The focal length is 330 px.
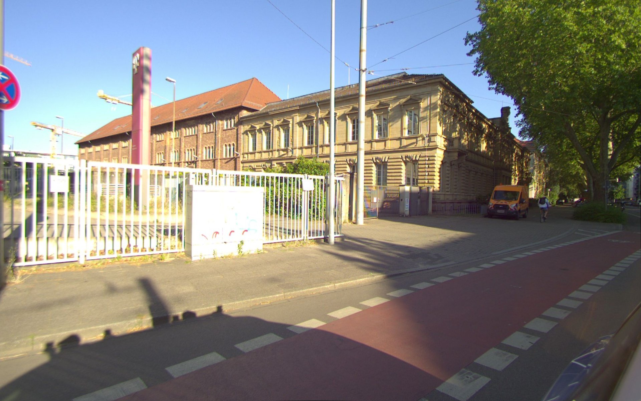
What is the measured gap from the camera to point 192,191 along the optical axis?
277 inches

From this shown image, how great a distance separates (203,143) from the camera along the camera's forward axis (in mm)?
45903

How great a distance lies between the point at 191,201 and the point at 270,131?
3123 centimetres

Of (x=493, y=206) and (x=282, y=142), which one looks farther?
(x=282, y=142)

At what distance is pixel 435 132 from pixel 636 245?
16.0 m

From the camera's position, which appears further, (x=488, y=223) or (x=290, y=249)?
(x=488, y=223)

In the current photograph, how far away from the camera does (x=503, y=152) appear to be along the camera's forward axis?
44.1 meters

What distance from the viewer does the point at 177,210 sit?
7.27 m

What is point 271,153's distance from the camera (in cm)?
3736

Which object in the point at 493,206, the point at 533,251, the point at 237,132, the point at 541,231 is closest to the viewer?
the point at 533,251

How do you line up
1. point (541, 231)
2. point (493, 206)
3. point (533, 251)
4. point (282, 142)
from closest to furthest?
point (533, 251), point (541, 231), point (493, 206), point (282, 142)

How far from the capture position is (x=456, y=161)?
28.8 m

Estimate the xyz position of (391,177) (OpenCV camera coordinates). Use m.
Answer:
(6.32, -1.57, 27.84)

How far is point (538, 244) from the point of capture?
11303 mm

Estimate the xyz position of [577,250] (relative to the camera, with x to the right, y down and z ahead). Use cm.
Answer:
(779, 154, 988)

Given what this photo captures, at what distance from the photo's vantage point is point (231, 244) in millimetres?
7504

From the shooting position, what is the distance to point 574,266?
7469mm

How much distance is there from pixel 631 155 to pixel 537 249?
59.6 metres

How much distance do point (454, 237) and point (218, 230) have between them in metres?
8.97

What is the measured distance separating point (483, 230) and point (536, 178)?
244 ft

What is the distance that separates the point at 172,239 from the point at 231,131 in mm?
36404

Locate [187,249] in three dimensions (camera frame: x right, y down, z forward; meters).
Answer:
(-2.85, 1.13, 7.33)
